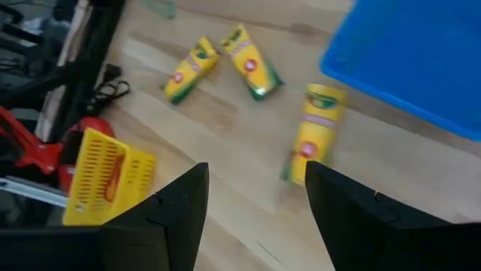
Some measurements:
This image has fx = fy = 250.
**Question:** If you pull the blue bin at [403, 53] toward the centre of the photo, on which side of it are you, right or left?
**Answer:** left

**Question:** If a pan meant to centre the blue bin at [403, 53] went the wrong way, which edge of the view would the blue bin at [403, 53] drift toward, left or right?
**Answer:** right

